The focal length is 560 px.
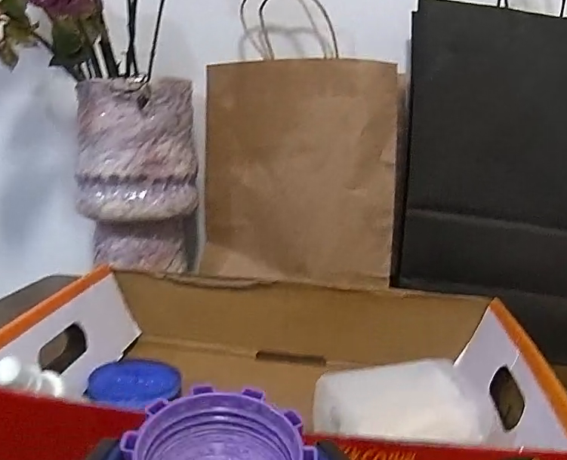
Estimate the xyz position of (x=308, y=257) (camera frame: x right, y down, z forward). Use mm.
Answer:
(25, 27, 559)

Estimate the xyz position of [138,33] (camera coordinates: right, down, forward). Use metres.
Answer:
(-0.166, -0.240, 0.629)

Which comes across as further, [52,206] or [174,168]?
[52,206]

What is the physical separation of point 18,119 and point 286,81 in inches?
14.85

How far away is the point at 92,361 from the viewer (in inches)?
15.25

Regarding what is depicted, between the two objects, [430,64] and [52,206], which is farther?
[52,206]

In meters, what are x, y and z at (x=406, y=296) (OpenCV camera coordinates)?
(0.098, 0.051, 0.436)

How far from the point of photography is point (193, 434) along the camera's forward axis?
5.45 inches

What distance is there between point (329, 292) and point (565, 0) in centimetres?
43.0

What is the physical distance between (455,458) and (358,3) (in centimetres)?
50.0

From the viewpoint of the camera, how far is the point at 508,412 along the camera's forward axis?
317 mm

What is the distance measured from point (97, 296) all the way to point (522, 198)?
37.7 centimetres

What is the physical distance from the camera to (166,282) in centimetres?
46.0

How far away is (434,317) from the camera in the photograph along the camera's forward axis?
0.44 meters

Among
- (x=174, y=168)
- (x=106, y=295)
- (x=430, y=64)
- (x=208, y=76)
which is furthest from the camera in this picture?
(x=208, y=76)

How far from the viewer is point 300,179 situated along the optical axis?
55.8 cm

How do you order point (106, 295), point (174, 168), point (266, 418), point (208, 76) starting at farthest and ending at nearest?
1. point (208, 76)
2. point (174, 168)
3. point (106, 295)
4. point (266, 418)

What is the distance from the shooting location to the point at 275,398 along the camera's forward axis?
1.287 ft

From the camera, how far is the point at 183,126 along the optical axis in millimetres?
560

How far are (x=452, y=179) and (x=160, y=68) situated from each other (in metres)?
0.36

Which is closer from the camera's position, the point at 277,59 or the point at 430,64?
the point at 430,64

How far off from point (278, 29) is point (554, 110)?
30.6 cm

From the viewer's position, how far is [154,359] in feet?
1.45
